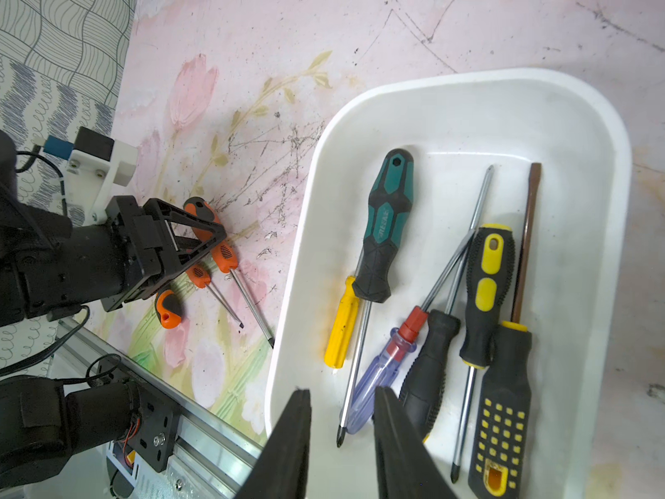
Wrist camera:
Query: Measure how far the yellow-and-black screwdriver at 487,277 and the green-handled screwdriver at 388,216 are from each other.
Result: 7.3 centimeters
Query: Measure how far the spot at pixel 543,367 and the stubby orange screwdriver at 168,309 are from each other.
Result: 37.3 centimeters
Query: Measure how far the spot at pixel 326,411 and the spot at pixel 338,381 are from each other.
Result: 2.3 centimeters
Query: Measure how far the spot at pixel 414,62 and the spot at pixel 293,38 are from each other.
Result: 16.0 centimeters
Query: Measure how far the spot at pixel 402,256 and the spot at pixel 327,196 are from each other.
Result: 7.4 centimeters
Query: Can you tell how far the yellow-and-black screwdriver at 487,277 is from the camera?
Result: 16.8 centimeters
